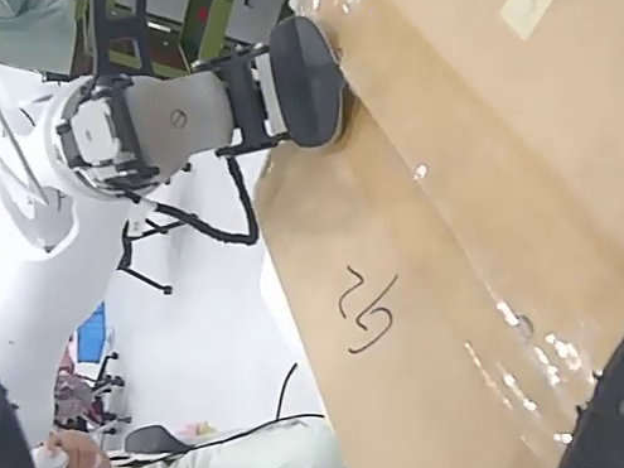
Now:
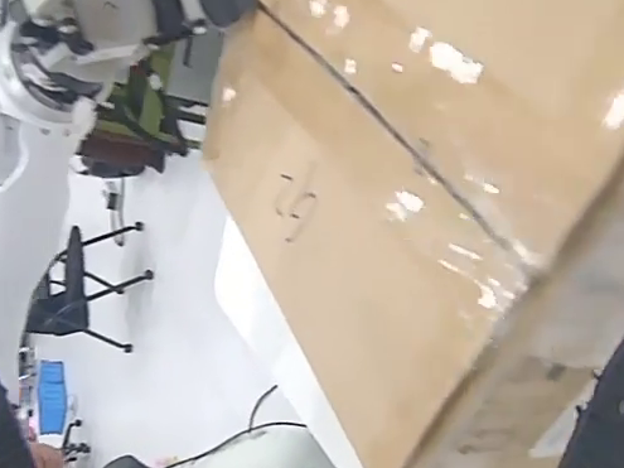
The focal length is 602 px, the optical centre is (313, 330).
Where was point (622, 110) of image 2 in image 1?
moved
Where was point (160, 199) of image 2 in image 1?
hidden
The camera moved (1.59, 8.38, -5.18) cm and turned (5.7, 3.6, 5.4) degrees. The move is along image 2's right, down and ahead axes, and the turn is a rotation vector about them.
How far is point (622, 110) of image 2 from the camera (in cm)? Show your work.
Same point in image 1: it moved, so can't triangulate
Estimated depth ≈ 15.3 cm
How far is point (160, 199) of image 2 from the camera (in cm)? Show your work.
Same point in image 1: hidden, so can't triangulate
Estimated depth ≈ 305.1 cm
